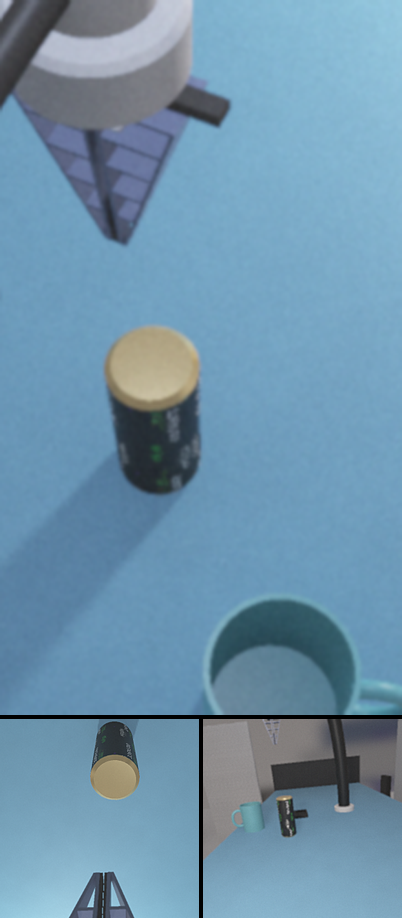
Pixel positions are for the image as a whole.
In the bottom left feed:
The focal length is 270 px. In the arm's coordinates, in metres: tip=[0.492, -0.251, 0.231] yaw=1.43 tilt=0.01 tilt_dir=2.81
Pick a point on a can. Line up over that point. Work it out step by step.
Can: at (114, 762)
Going straight down, the gripper lands at: (108, 755)
Error right in the picture ≈ 0.006 m
Error up in the picture ≈ -0.007 m
Picture right, in the arm's axes = (cos(yaw), sin(yaw)) = (cos(1.43), sin(1.43)) = (0.140, 0.990)
Picture up, in the arm's axes = (-sin(yaw), cos(yaw)) = (-0.990, 0.140)
Move = error right * picture right + error up * picture up = 0.006 * (0.140, 0.990) + (-0.007) * (-0.990, 0.140) = (0.008, 0.005) m
Goal = tip + move = (0.492, -0.251) + (0.008, 0.005) = (0.500, -0.246) m
Length of the move = sqrt(0.008^2 + 0.005^2) = 0.009 m
Lined up to begin with (within 0.02 m)? 0.009 < 0.02, so yes
